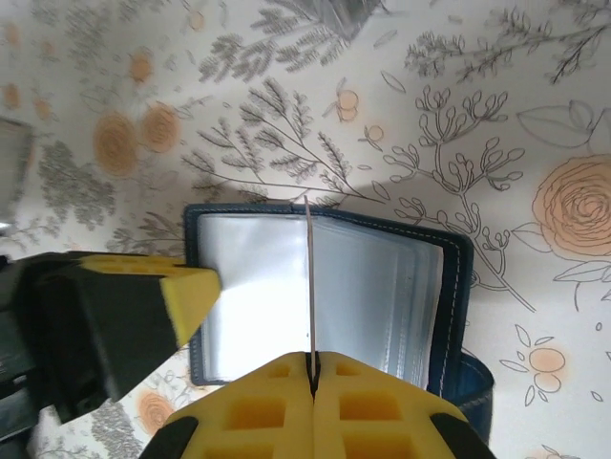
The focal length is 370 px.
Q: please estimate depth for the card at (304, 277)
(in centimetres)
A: 19.3 centimeters
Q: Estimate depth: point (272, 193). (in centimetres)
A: 19.8 centimeters
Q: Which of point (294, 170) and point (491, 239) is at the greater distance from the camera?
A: Point (294, 170)
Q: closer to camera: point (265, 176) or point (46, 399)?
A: Point (46, 399)
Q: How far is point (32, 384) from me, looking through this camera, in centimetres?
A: 13.1 centimeters
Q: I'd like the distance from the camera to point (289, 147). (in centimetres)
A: 18.9 centimeters
